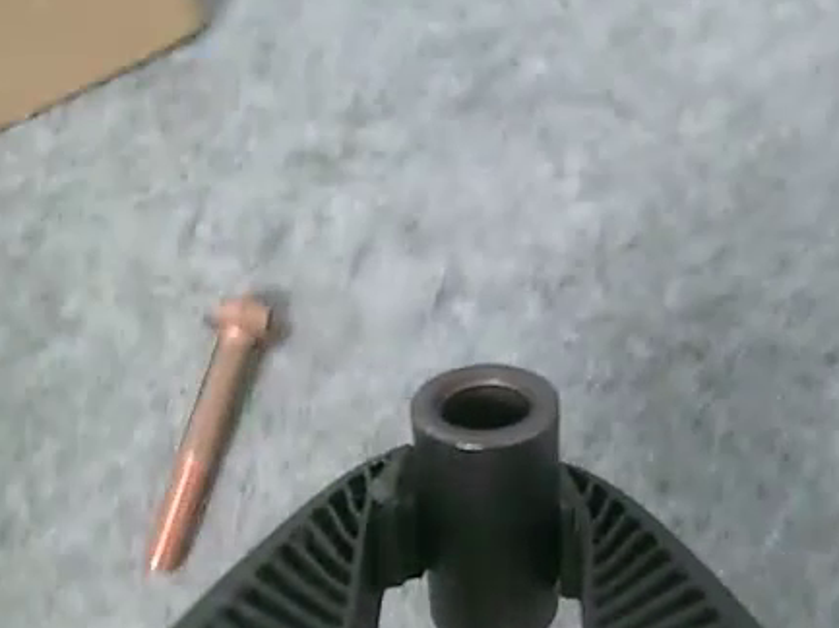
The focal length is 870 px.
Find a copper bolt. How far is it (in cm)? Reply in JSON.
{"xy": [243, 318], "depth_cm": 24.4}
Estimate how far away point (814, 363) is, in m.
0.236
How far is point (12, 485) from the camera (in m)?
0.247
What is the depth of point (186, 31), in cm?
29.9
